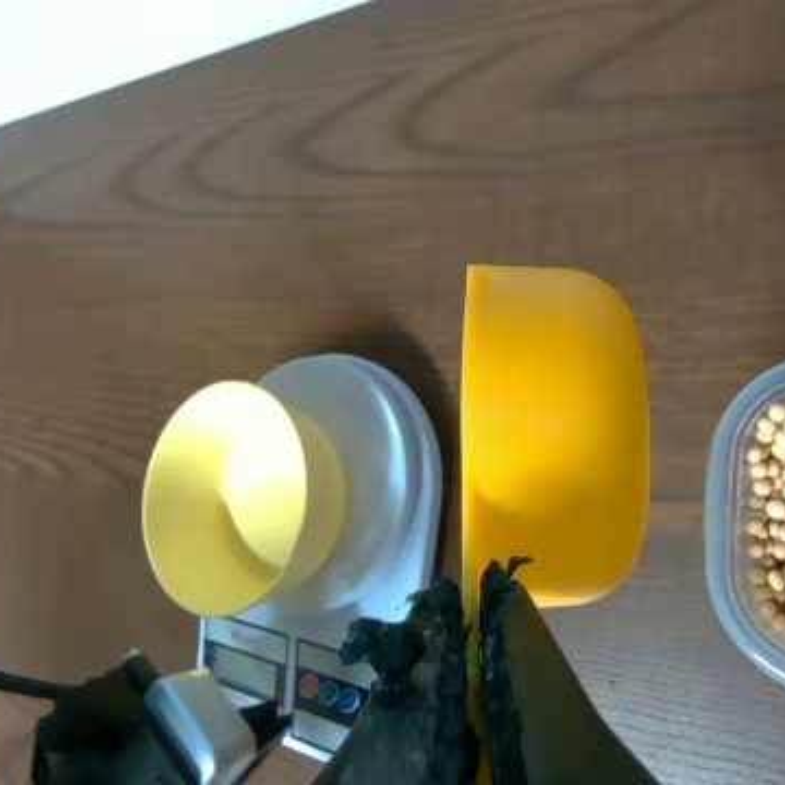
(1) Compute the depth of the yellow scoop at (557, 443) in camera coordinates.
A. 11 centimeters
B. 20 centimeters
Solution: A.
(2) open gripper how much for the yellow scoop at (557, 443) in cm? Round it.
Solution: 3 centimeters.
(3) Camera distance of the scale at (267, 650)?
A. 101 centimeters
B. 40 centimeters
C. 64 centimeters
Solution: B.
